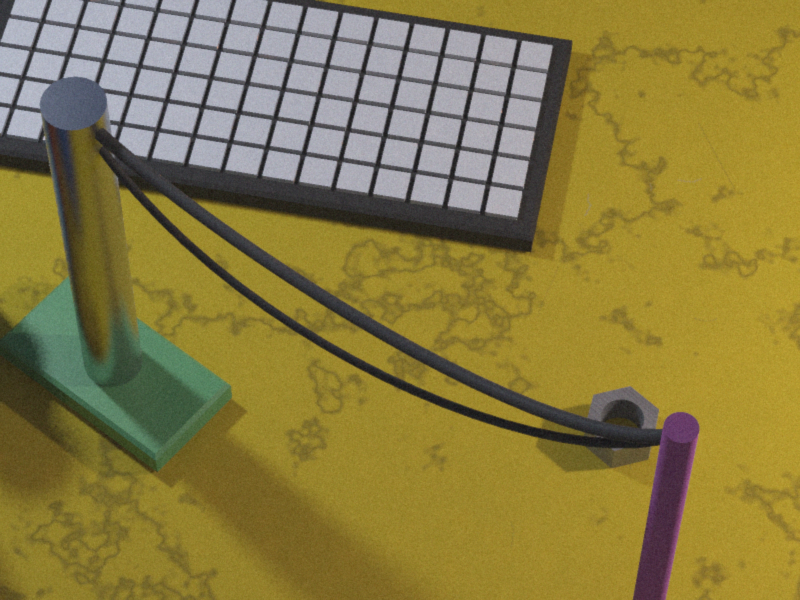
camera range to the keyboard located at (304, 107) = 1.38 metres
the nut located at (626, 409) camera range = 1.29 metres
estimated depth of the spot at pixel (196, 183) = 1.36 metres
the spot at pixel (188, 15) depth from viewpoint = 1.41 metres
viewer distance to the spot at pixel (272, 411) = 1.30 metres
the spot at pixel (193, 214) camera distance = 1.11 metres
